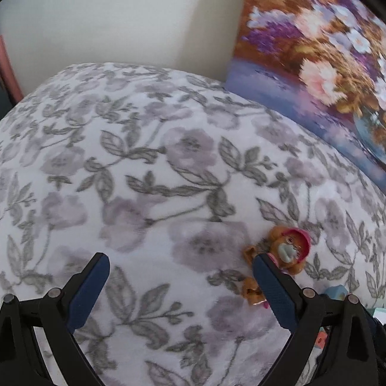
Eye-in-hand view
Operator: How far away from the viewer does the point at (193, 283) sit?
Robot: 14.3 centimetres
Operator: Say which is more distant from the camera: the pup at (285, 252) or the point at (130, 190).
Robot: The point at (130, 190)
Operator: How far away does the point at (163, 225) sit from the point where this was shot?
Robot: 16.5 centimetres
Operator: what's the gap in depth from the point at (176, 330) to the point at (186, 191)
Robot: 6.3 centimetres
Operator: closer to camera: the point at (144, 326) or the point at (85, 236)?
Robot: The point at (144, 326)
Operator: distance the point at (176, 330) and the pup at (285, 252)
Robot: 11.3 centimetres
